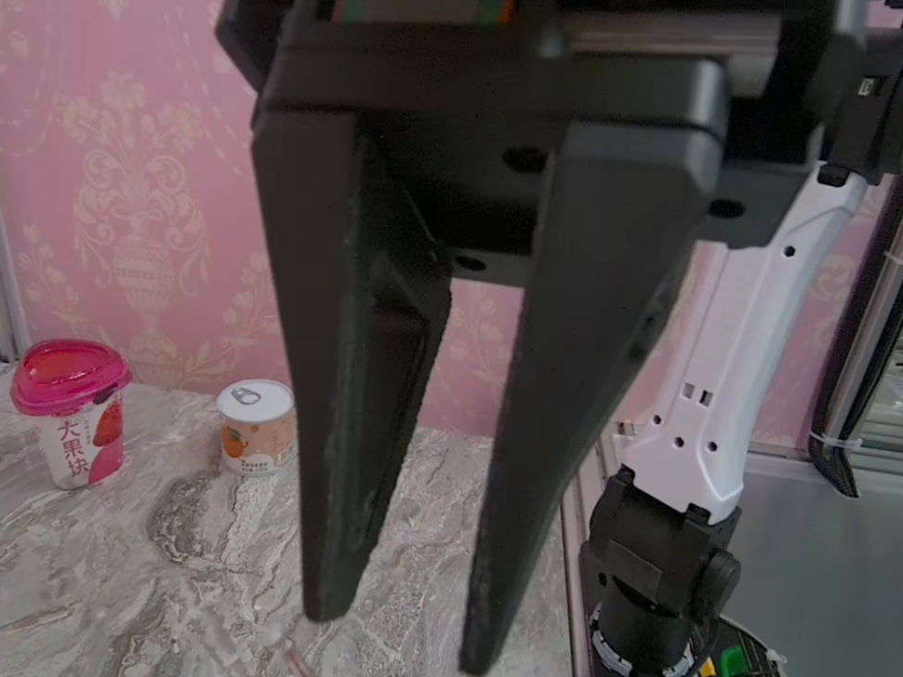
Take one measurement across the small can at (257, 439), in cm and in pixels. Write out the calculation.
Real size ≈ 8.9 cm
Edges: (254, 379), (259, 473)
Size in pixels = √((259 - 254)² + (473 - 379)²) = 94 px
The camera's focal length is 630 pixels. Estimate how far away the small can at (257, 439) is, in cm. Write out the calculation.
Distance from the camera = focal length × real size / size in pixels = 630 × 8.9 / 94 = 59.6 cm
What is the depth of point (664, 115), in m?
0.082
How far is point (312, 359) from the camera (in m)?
0.101
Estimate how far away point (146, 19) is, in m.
0.652
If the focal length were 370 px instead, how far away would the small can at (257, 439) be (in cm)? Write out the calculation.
Distance from the camera = focal length × real size / size in pixels = 370 × 8.9 / 94 = 35.0 cm
